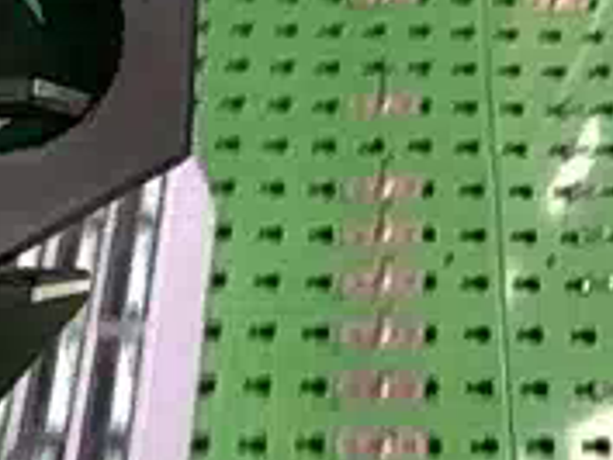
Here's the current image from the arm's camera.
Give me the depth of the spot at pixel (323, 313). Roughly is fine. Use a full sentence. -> The depth at the spot at pixel (323, 313) is 28 inches.
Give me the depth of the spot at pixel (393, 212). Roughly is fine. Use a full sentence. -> The depth at the spot at pixel (393, 212) is 29 inches.
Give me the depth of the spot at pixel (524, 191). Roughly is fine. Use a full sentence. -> The depth at the spot at pixel (524, 191) is 30 inches.
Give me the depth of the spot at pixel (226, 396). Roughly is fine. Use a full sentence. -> The depth at the spot at pixel (226, 396) is 27 inches.
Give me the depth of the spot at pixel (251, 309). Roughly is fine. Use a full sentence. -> The depth at the spot at pixel (251, 309) is 28 inches.
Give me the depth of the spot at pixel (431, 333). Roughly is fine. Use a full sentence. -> The depth at the spot at pixel (431, 333) is 28 inches.
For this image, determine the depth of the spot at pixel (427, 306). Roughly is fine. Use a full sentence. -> From the viewpoint of this photo, the spot at pixel (427, 306) is 28 inches away.
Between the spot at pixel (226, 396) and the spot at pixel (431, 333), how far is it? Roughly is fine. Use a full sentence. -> The spot at pixel (431, 333) and the spot at pixel (226, 396) sit about 8 inches from each other.
